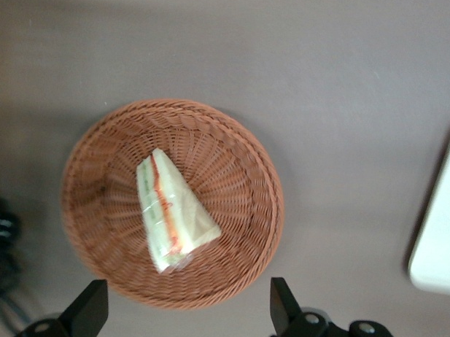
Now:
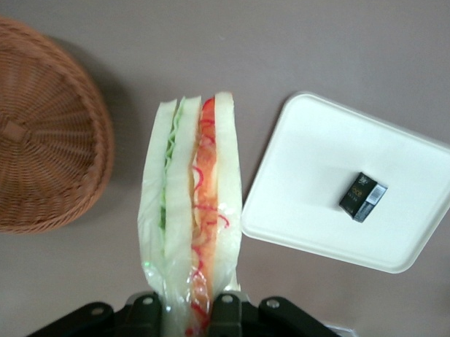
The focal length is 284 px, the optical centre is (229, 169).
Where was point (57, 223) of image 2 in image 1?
[226, 295]
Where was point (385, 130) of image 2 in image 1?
out of view
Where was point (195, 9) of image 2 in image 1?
[345, 50]
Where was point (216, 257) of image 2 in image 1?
moved
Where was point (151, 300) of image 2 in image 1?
on the gripper
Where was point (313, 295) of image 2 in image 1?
out of view
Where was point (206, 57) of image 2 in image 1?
[360, 96]
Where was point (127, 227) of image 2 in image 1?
hidden
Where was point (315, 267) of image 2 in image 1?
out of view
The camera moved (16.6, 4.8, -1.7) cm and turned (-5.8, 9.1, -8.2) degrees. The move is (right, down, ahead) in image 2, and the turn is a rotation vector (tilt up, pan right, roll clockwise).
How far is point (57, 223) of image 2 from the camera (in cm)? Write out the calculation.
Same point in image 1: (226, 295)
Lens distortion: small
Corrected for the turn = (226, 295) rotated by (5.8, -9.1, 8.2) degrees = (166, 259)
Parallax in x = 166 − 57 = 109 px
Pixels from centre = 166 − 229 = -63 px
Depth = (focal length × move right − pixels from centre × move ahead) / parallax = (284 × 16.6 − (-63) × (-1.7)) / 109 = (4714.4 − 107.1) / 109 = 4607.3 / 109 = 42.3 cm
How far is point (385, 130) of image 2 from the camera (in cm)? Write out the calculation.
Same point in image 1: out of view, so can't triangulate
Estimated depth ≈ 48.0 cm
